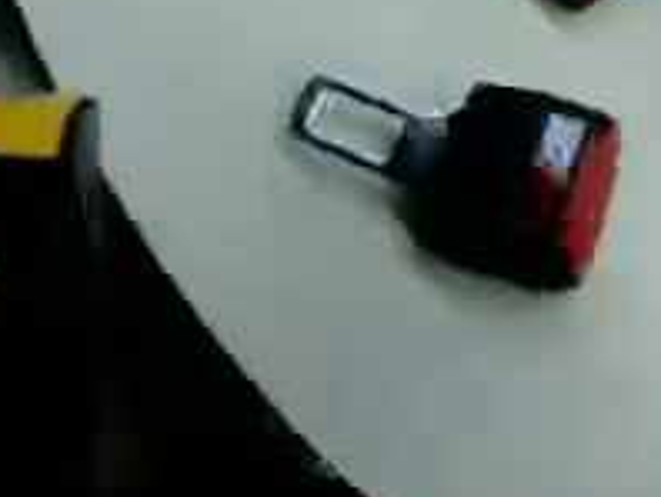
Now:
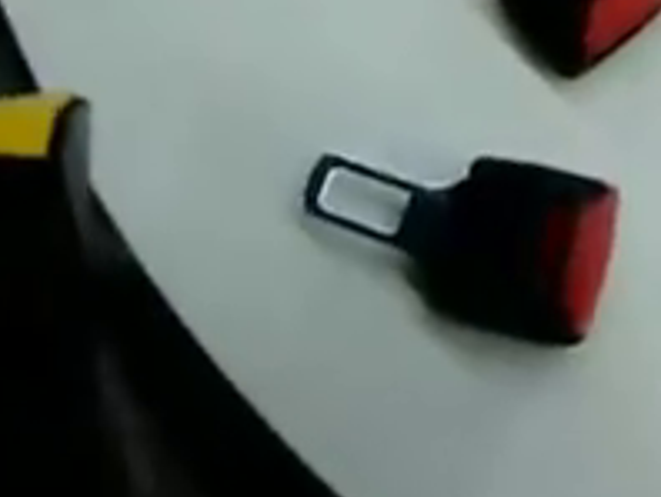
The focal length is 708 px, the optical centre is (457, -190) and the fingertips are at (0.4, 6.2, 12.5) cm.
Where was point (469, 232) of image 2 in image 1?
[463, 164]
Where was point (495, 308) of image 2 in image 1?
[488, 248]
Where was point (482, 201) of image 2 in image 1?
[477, 131]
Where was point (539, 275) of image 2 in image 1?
[536, 213]
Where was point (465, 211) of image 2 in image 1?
[460, 142]
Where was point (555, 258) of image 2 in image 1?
[554, 195]
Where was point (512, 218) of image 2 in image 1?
[510, 151]
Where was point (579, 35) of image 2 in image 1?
out of view
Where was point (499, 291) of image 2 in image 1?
[492, 230]
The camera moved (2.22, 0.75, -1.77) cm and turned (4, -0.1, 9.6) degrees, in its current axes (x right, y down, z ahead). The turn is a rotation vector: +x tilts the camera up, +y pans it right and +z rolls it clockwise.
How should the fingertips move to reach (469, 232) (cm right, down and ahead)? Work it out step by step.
Same point in image 1: (463, 164)
Lens distortion: too large to triangulate
Depth by eye: about 17.1 cm
Right of the camera: about 0.3 cm
Down from the camera: about 11.7 cm
From the fingertips = (right, down, depth) - fingertips = (0.3, 11.7, 17.1) - (0.4, 6.2, 12.5) = (-0.1, 5.5, 4.6) cm
Between the fingers? no
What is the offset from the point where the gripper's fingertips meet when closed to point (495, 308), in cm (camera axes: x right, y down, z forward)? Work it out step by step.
Same point in image 1: (488, 248)
Lens distortion: too large to triangulate
Depth by eye: about 15.9 cm
Right of the camera: about 1.1 cm
Down from the camera: about 13.7 cm
From the fingertips = (right, down, depth) - fingertips = (1.1, 13.7, 15.9) - (0.4, 6.2, 12.5) = (0.7, 7.5, 3.4) cm
Between the fingers? no
